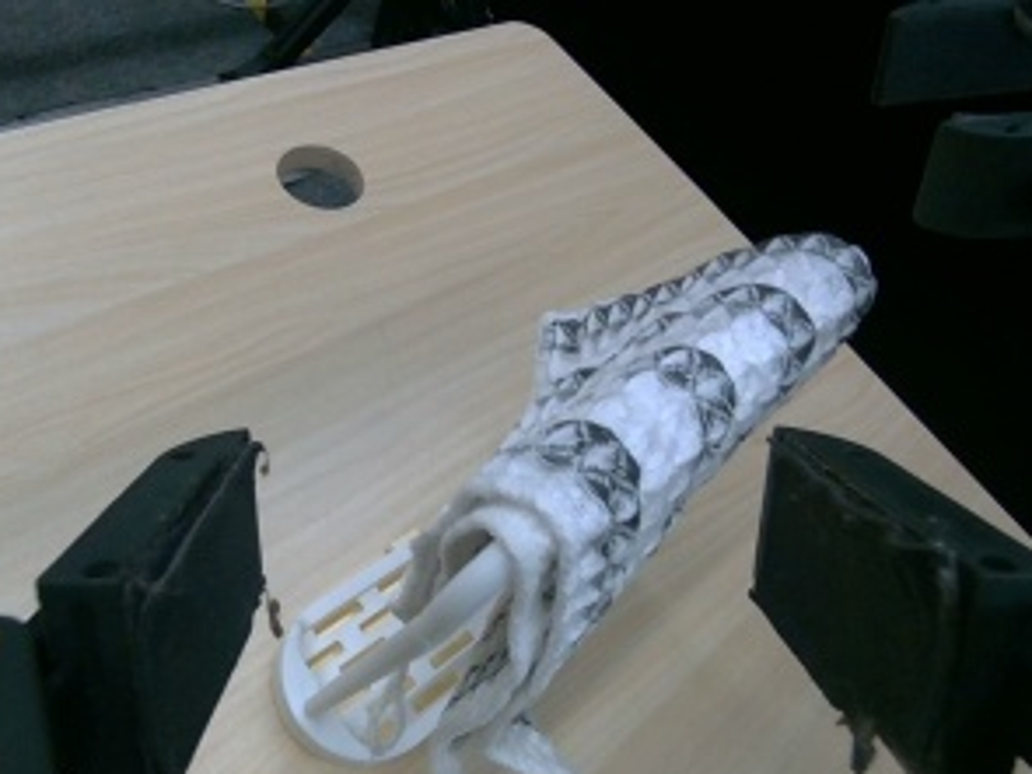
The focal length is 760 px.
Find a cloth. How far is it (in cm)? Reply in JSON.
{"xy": [669, 365], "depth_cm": 16.2}
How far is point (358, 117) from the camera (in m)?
0.46
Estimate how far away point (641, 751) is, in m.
0.33
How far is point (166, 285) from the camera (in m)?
0.36
